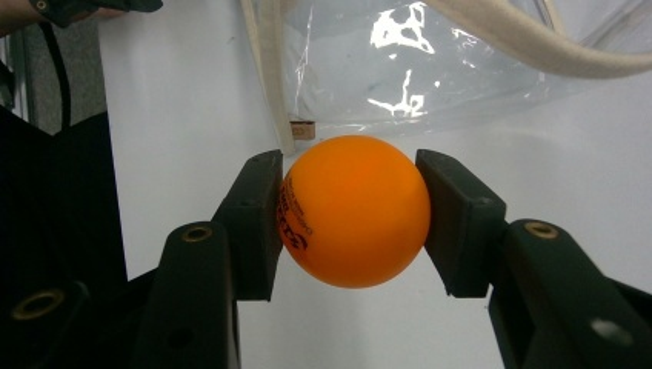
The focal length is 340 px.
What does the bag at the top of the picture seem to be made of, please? It seems to be made of clear plastic with beige fabric-like trim.
The spot at [339, 134] vs the orange ball seen at [352, 211], which is nearer the lens? the orange ball seen at [352, 211]
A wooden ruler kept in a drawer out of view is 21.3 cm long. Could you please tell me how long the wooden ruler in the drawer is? 21.3 cm
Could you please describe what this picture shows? A dark gripper holds an orange ball with black printing above a white surface, with a clear bag with beige trim lying nearby.
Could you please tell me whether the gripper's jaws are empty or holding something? The jaws are holding something between them.
